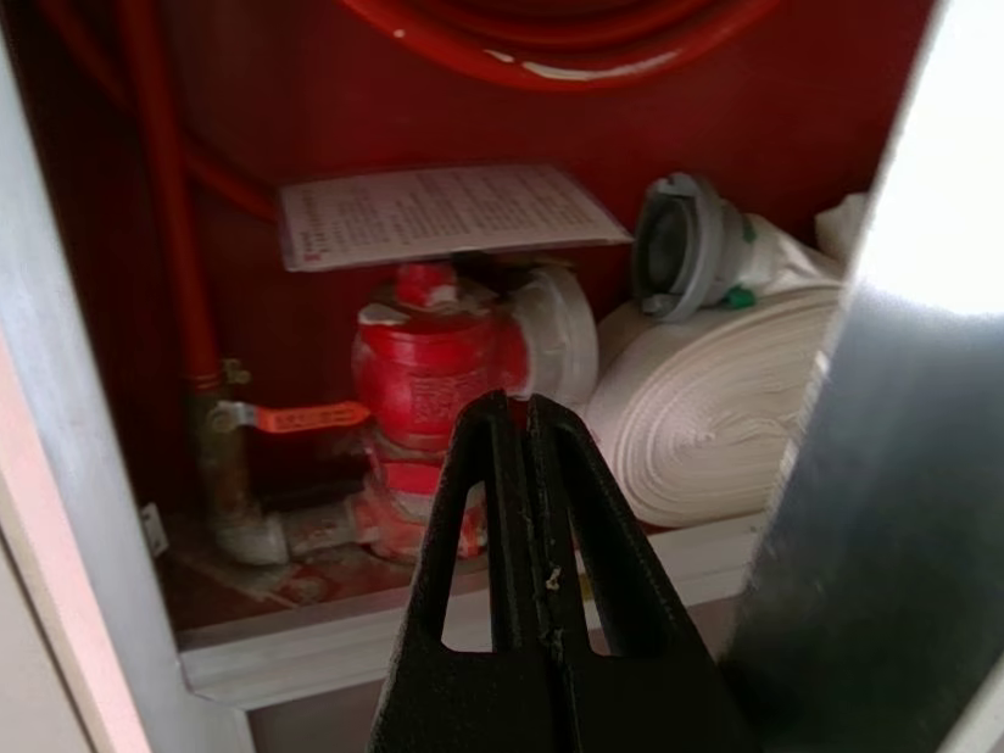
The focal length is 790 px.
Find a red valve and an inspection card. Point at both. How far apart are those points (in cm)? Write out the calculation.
Red valve: pixel (429, 367), depth: about 53.2 cm
Inspection card: pixel (448, 212), depth: about 49.6 cm
Difference in the image plane: about 9.5 cm
Depth difference = 53.2 - 49.6 = 3.6 cm
Total distance = sqrt(difference in the image plane^2 + depth difference^2) = sqrt(9.5^2 + 3.6^2) = 10.2 cm
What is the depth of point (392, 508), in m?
0.62
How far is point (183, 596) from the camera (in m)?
0.60
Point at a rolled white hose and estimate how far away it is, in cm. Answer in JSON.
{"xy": [717, 403], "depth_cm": 63.3}
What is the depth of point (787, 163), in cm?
66.7
